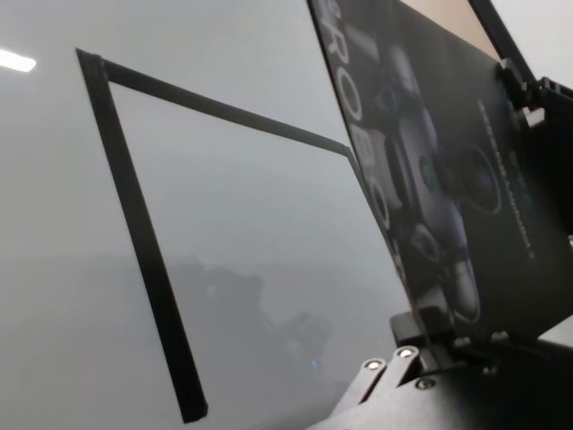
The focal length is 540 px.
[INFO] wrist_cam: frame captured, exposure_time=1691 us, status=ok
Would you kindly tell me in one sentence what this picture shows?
The picture shows a shiny, light grey surface with black strips forming an angular outline, next to a dark panel with pale lettering and some black and metallic gripper parts.
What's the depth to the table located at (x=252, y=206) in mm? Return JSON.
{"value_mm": 359}
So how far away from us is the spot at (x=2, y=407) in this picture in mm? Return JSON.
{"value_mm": 186}
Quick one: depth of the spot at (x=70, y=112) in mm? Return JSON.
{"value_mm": 265}
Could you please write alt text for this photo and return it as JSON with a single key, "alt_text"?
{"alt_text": "A glossy pale surface marked with black strips, beside a dark printed panel and parts of a robotic gripper."}
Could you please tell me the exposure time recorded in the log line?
1691 us
